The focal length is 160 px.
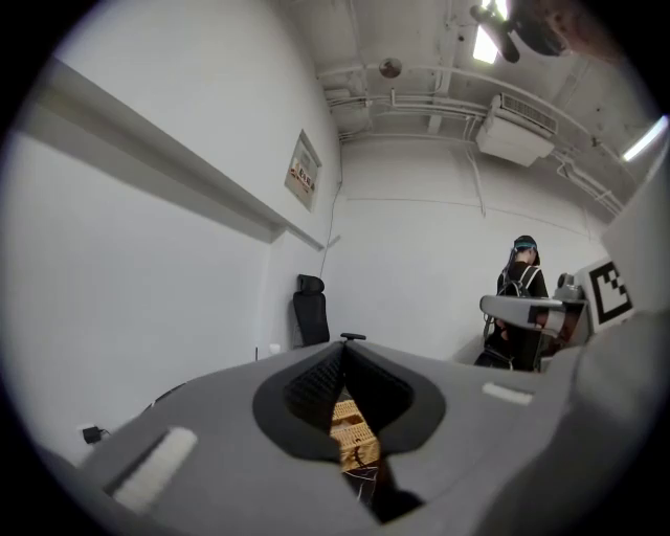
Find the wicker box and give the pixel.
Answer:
(351, 433)

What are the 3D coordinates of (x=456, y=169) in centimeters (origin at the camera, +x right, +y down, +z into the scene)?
(147.5, -117.5, 146.8)

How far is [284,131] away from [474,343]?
2447 millimetres

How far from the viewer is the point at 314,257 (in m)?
1.55

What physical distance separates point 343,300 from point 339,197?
1181 millimetres

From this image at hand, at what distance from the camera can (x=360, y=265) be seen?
1.64m

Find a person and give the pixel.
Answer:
(513, 341)

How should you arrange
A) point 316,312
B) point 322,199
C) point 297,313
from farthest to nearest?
point 322,199 > point 316,312 > point 297,313

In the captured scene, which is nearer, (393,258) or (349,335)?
(349,335)

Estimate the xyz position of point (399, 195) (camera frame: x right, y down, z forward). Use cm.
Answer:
(70.8, -78.5, 162.0)

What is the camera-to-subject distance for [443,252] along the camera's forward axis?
1435 millimetres

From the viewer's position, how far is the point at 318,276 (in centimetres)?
168.4

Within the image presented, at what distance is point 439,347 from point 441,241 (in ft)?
3.57

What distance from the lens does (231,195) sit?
67.6 centimetres

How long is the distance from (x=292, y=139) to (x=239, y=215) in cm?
63.2

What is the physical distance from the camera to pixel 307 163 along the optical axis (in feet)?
3.88

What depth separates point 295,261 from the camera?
1.23 meters

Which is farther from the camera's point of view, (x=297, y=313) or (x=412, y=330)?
(x=412, y=330)

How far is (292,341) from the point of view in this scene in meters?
1.25
